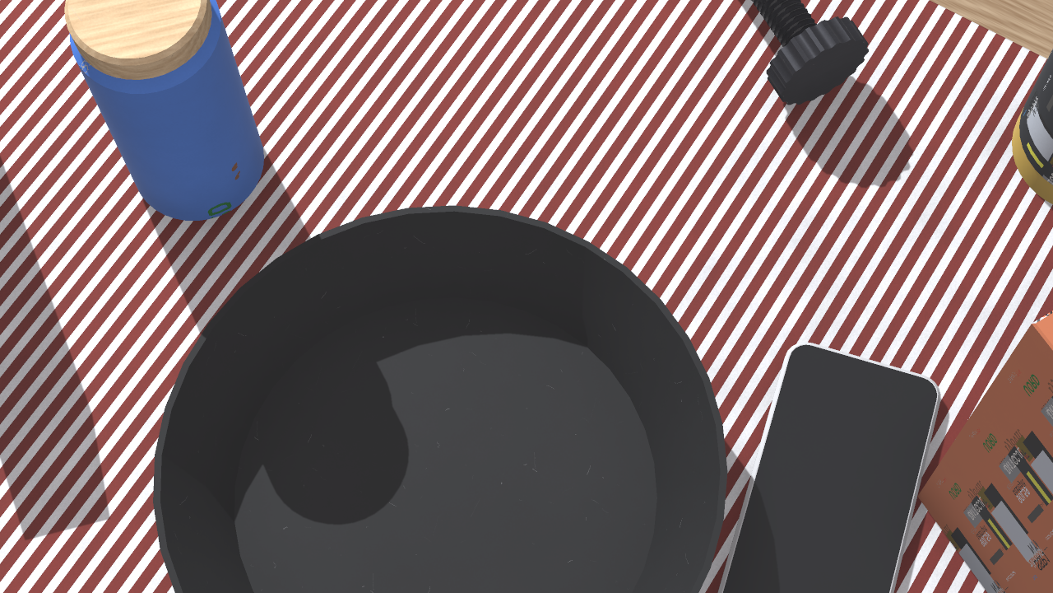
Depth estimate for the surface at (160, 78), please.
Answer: Approx. 70.8 cm.
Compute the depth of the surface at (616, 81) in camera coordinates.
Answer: Approx. 85.1 cm.
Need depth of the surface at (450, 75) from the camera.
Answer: Approx. 85.4 cm.
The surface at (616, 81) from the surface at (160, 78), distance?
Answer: Approx. 24.1 cm.
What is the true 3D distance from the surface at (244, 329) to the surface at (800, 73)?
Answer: Approx. 28.2 cm.
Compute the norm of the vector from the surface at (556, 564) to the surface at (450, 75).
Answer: Approx. 25.1 cm.
